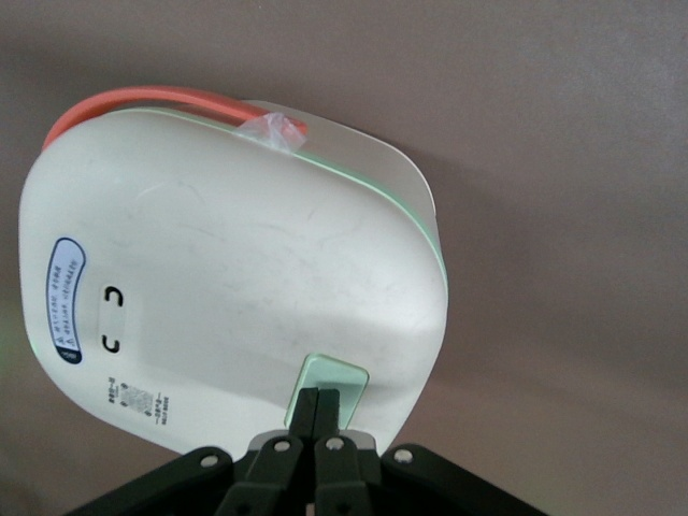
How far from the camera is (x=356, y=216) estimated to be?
0.147 meters

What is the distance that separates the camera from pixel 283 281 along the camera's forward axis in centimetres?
14.9

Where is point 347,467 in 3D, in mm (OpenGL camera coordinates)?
(0, -50, -98)

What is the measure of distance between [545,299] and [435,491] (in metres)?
0.277

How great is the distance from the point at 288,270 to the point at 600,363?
1.023 ft

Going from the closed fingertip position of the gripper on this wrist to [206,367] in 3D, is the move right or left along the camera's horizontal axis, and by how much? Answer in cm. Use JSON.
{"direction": "left", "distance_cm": 4.9}

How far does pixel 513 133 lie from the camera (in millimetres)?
287

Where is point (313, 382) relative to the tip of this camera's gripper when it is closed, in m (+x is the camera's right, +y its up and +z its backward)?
(-0.004, 0.005, -0.008)

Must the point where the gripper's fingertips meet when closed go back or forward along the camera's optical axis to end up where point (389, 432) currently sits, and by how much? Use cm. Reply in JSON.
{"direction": "forward", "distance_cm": 2.5}

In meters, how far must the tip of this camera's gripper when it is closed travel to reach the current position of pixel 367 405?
0.022

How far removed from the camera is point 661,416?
34.9 cm

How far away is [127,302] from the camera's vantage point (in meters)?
0.164

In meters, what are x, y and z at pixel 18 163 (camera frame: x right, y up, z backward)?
(-0.299, 0.086, -0.372)

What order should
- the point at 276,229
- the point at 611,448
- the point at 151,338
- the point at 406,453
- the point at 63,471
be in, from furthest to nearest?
the point at 63,471
the point at 611,448
the point at 151,338
the point at 276,229
the point at 406,453

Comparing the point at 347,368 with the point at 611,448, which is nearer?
the point at 347,368

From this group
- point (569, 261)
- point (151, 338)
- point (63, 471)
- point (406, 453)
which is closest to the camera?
point (406, 453)

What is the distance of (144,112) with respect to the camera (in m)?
0.159

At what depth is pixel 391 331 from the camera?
0.154 meters

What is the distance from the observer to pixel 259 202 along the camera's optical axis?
0.145 metres

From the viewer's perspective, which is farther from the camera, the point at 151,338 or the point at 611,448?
the point at 611,448

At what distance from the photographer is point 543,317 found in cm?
33.5

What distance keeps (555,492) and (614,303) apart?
21.2 cm

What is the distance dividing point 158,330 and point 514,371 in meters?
0.301

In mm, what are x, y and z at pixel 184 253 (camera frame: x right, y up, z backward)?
(-60, 2, -151)

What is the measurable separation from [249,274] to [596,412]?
352mm

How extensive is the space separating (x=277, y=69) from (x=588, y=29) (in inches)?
8.11

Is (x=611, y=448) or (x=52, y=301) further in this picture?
(x=611, y=448)
